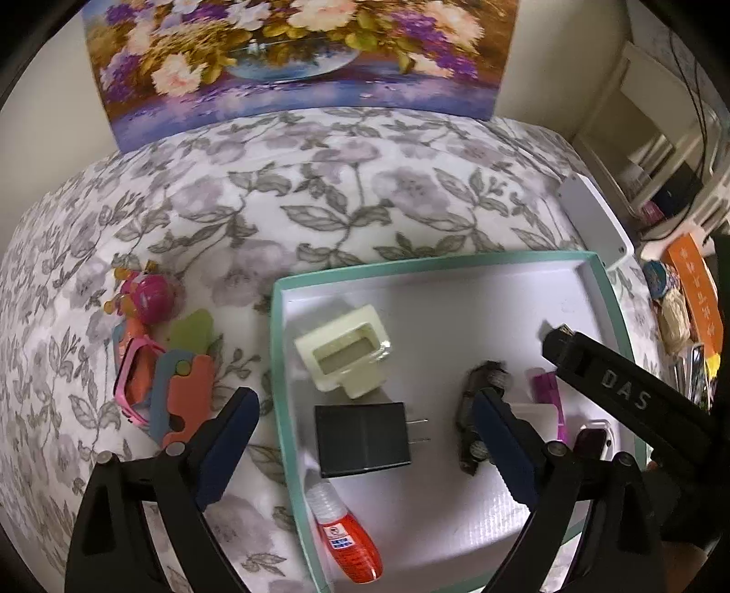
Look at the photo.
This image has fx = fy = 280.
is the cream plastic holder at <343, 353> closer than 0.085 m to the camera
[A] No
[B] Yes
A
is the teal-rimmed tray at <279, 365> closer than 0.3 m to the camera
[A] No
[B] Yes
B
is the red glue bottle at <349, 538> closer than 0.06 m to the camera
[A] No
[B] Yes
A
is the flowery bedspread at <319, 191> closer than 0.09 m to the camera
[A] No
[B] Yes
A
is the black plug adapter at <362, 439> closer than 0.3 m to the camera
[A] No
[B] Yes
B
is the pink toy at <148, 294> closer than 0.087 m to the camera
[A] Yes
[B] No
B
